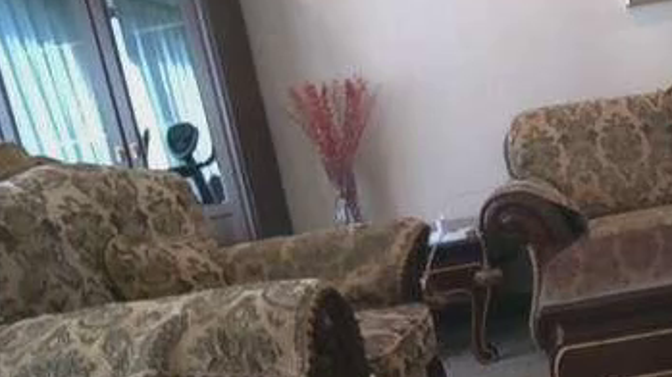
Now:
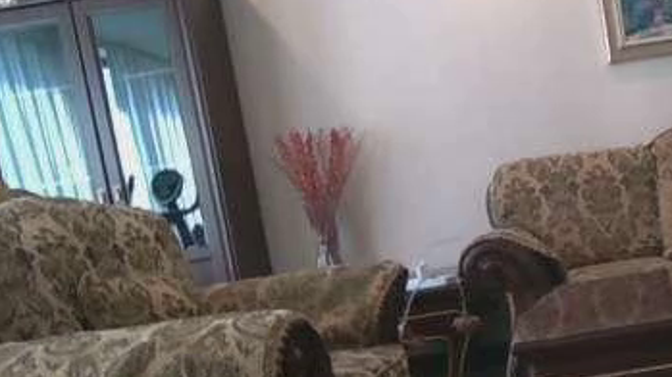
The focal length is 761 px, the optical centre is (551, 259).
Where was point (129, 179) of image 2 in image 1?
[145, 134]
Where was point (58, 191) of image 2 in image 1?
[76, 150]
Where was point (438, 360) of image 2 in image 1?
[461, 310]
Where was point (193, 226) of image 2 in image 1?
[210, 178]
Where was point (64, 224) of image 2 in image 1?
[87, 191]
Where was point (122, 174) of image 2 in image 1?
[137, 129]
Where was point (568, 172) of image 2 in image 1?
[587, 120]
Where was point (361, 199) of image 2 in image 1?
[377, 150]
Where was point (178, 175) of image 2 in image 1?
[192, 128]
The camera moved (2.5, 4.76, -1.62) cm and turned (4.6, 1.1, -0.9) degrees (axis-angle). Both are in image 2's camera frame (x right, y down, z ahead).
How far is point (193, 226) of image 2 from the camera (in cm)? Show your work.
Same point in image 1: (210, 178)
Lens distortion: small
Corrected for the turn = (210, 178) rotated by (-4.6, -1.1, 0.9) degrees = (195, 233)
Disparity in y = 233 − 226 = 7 px, too small to triangulate
Depth by eye ≈ 331.7 cm
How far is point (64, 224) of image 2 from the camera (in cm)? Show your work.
Same point in image 1: (87, 191)
Lens distortion: small
Corrected for the turn = (87, 191) rotated by (-4.6, -1.1, 0.9) degrees = (69, 244)
Disparity in y = 244 − 224 = 20 px
Pixels from centre = 244 − 259 = -15 px
Depth = (focal length × move down − pixels from centre × move ahead) / disparity = (761 × 4.76 − (-15) × (-1.62)) / 20 = (3622.36 − 24.3) / 20 = 3598.06 / 20 = 179.9 cm
